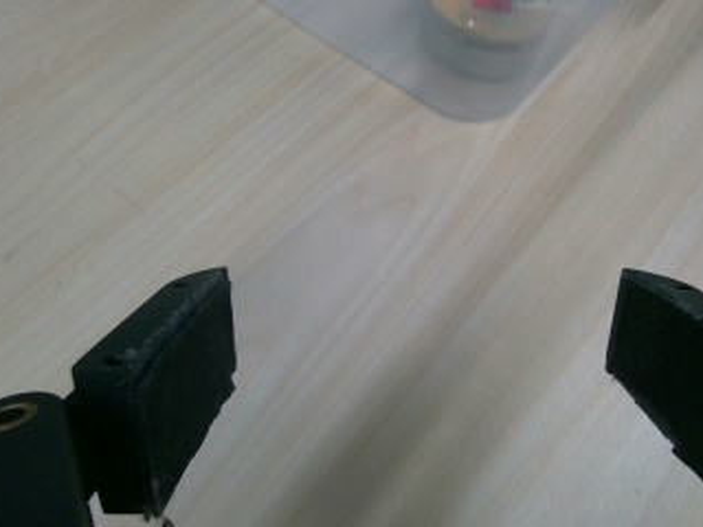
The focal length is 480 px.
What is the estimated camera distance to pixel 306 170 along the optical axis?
208 mm

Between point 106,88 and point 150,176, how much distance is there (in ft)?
0.192

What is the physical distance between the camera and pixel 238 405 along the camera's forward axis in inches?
6.69

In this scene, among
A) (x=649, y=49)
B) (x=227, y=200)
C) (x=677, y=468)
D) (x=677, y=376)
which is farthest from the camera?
(x=649, y=49)

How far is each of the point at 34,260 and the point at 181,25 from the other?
0.136 m

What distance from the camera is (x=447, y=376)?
0.169 m

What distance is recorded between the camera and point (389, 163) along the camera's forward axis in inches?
8.13

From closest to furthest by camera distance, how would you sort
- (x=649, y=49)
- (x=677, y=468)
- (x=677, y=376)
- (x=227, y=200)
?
(x=677, y=376), (x=677, y=468), (x=227, y=200), (x=649, y=49)

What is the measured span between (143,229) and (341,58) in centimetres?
12.2

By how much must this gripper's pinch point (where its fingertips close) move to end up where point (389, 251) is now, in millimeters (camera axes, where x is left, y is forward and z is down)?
(1, 77, -12)

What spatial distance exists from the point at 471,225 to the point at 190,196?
0.118m

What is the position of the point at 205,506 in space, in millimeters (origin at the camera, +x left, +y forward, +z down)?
(47, 158, 79)

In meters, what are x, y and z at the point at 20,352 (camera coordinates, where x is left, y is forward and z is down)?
(0.122, 0.183, 0.033)

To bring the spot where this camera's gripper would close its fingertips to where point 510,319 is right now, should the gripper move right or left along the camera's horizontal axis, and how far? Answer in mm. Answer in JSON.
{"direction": "right", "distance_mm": 43}

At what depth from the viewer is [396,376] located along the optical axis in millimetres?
170

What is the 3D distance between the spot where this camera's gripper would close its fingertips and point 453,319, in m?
0.069

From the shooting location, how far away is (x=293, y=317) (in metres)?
0.181

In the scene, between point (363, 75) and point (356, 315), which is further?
point (363, 75)

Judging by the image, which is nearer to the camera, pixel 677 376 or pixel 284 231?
pixel 677 376

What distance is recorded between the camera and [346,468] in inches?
6.27

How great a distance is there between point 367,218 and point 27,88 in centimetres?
17.8

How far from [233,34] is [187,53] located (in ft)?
0.082

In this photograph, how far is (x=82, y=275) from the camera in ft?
0.636

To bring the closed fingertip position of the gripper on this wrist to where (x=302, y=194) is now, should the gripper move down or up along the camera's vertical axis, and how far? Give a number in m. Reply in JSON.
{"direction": "up", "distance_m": 0.037}

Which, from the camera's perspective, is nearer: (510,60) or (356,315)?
(356,315)

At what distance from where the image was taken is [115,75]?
0.236 metres

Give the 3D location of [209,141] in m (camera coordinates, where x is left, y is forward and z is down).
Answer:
(0.063, 0.217, -0.054)
